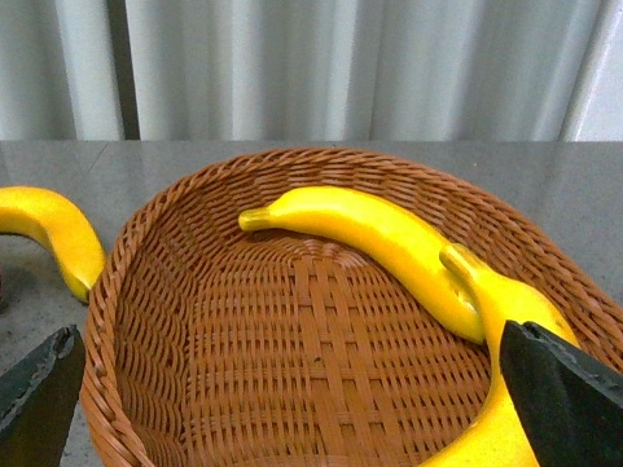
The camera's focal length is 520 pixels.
how far till the fingertips are even with the banana basket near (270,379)
(in centimetres)
Answer:
Around 12.6 centimetres to go.
How much do I need to move up or down, in my own frame, to center the gripper on the banana basket? (in centimetres)
Answer:
Looks like 14.9 centimetres down.
